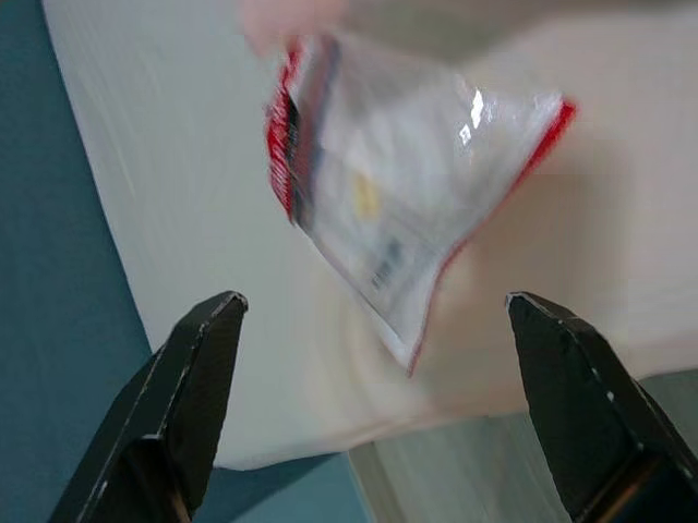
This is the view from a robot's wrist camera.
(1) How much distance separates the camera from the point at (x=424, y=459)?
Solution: Roughly 0.874 m.
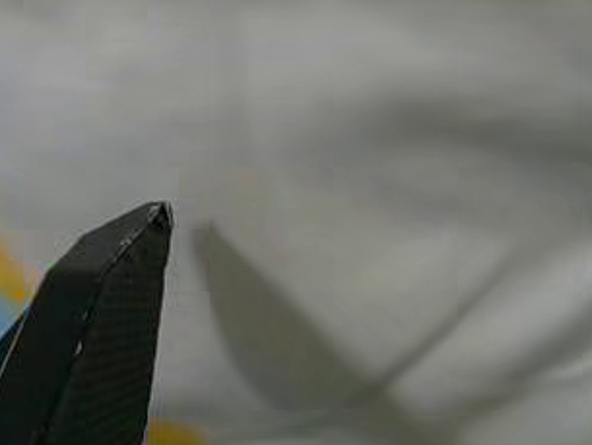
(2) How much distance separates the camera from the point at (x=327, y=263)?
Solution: Roughly 0.132 m.
